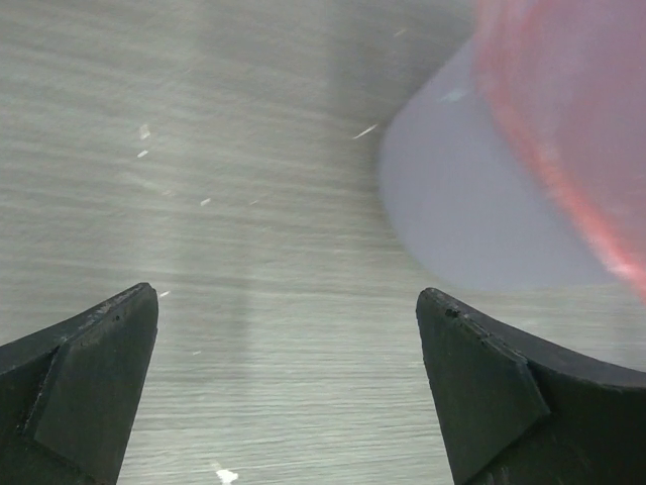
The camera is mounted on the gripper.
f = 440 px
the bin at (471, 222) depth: 12 in
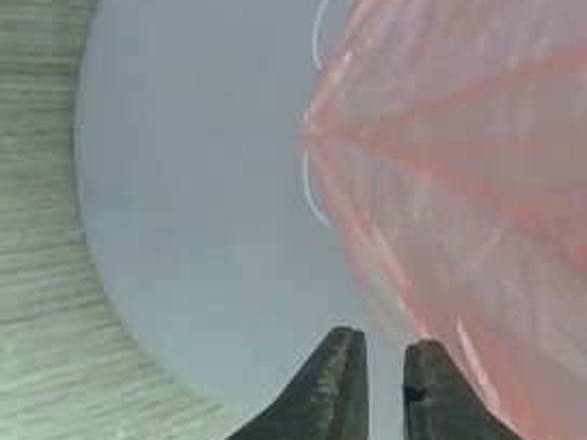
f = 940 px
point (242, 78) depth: 8 in
